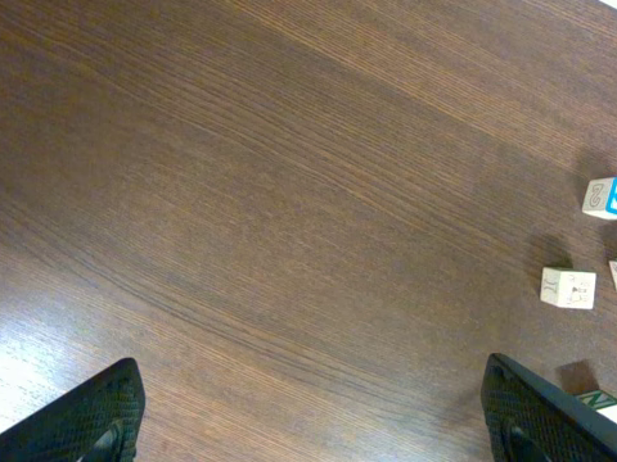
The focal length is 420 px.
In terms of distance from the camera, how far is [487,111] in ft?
1.203

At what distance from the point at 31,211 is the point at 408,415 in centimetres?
38.6

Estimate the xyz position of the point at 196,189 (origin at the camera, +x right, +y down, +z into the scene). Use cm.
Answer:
(-9.9, -3.7, 37.2)

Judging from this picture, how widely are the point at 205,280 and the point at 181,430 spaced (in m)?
0.140

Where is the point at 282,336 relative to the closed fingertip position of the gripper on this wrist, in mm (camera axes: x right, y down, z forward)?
(-24, 61, 280)

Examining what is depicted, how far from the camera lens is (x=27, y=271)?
0.376 meters

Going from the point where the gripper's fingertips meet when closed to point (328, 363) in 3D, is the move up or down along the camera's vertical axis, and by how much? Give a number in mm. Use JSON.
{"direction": "down", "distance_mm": 86}

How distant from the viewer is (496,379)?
88 mm

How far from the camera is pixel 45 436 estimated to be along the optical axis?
63mm

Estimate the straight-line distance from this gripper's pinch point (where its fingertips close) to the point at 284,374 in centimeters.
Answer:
29.8

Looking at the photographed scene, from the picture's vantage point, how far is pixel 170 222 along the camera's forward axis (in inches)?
14.70

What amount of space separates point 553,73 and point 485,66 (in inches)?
2.43

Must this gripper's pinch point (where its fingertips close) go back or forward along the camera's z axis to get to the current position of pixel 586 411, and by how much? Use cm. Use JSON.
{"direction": "back", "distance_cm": 2.9}

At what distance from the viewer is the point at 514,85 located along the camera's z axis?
366mm

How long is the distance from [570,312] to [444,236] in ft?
0.444

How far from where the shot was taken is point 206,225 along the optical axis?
373 millimetres

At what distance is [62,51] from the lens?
370mm

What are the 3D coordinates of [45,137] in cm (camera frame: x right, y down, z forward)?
(-23.3, -8.3, 37.2)

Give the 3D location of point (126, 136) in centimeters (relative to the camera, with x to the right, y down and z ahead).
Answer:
(-16.1, -8.4, 37.2)

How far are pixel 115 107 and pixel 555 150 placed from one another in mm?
394

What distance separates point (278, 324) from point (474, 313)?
178 millimetres

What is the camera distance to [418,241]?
371mm
